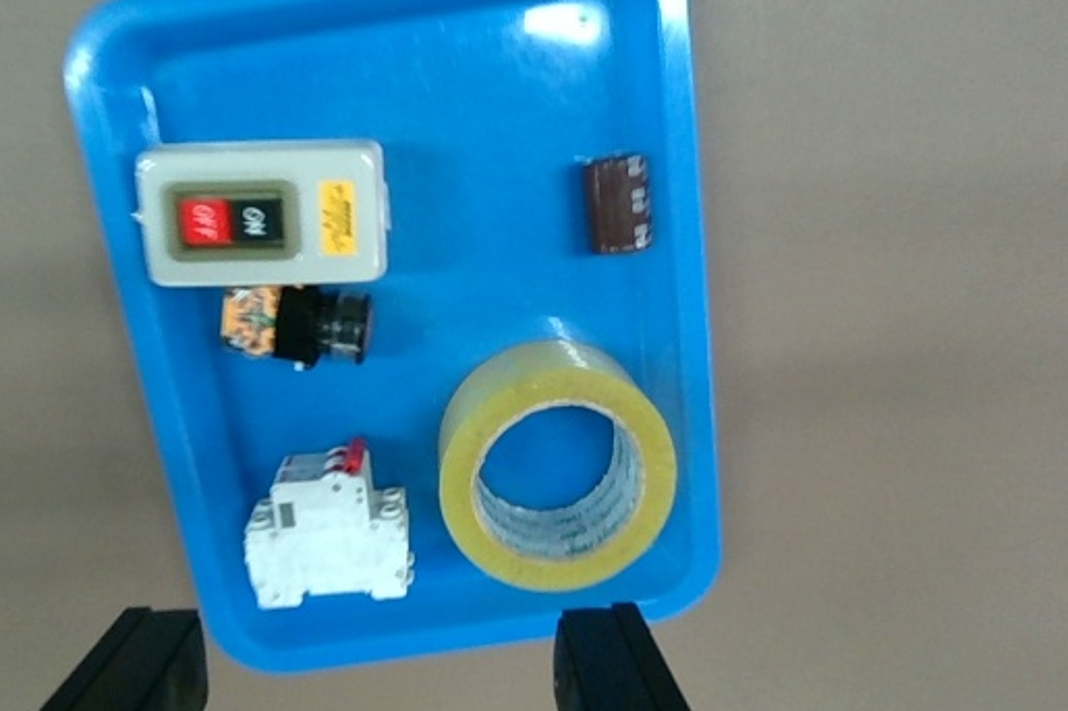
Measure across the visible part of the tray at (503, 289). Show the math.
Actual span ≈ 26.4 cm
Edge pixels: (133, 346), (705, 259)
Apparent span = √((705 − 133)² + (346 − 259)²) = 579 px
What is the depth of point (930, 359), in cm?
40.9
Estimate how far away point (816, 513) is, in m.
0.43
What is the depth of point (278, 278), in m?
0.34
